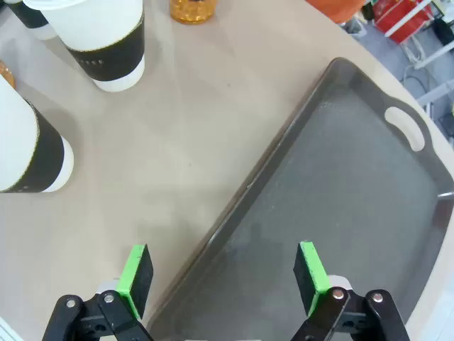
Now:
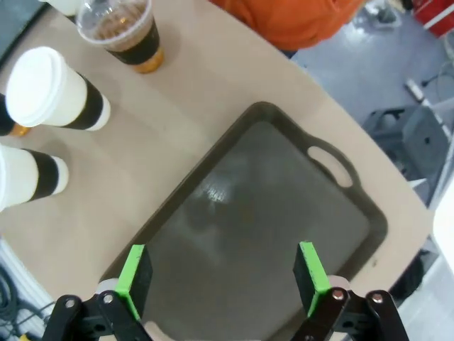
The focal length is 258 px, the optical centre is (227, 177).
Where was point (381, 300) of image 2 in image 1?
on the gripper
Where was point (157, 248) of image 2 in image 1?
[235, 257]
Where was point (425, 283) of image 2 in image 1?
hidden
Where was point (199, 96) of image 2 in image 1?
[265, 52]
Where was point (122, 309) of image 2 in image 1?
on the gripper
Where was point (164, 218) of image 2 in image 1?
[246, 207]
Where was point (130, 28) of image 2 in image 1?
out of view
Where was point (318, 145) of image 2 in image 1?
[395, 105]
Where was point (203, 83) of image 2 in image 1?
[266, 40]
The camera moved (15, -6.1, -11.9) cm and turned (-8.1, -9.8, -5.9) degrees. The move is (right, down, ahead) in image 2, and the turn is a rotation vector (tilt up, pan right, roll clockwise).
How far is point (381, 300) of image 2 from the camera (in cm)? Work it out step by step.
In image 1: it moves with the camera, so can't triangulate
Depth by eye ≈ 8.0 cm
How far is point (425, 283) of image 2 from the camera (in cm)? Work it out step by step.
In image 1: hidden, so can't triangulate
Depth by eye ≈ 118.0 cm
